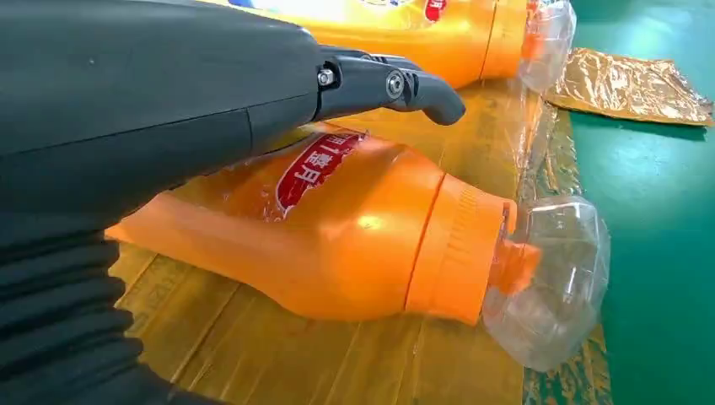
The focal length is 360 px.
<question>How much distance separates the camera from the bottle @ (x=355, y=245)?
[A] 4.5 inches
[B] 6.8 inches
[C] 15.5 inches
[D] 10.2 inches</question>
<answer>A</answer>
<question>How much distance separates the camera from the point at (x=302, y=332)?
[A] 14.4 inches
[B] 9.0 inches
[C] 5.6 inches</question>
<answer>C</answer>
<question>How much distance separates the camera from the point at (x=151, y=329)?
[A] 11.3 inches
[B] 5.6 inches</question>
<answer>B</answer>
<question>How much distance separates the camera from the point at (x=680, y=112)?
[A] 10.4 inches
[B] 6.7 inches
[C] 15.9 inches</question>
<answer>A</answer>
<question>How much distance separates the camera from the point at (x=355, y=277)?
[A] 4.5 inches
[B] 2.3 inches
[C] 0.6 inches
[D] 1.2 inches</question>
<answer>A</answer>
<question>How much distance separates the camera from the point at (x=610, y=209)?
[A] 7.7 inches
[B] 5.0 inches</question>
<answer>A</answer>
<question>What's the as-the-crow-flies distance from the point at (x=371, y=345) to the bottle @ (x=355, y=245)?
[A] 3.9 inches
[B] 1.9 inches
[C] 2.8 inches</question>
<answer>B</answer>
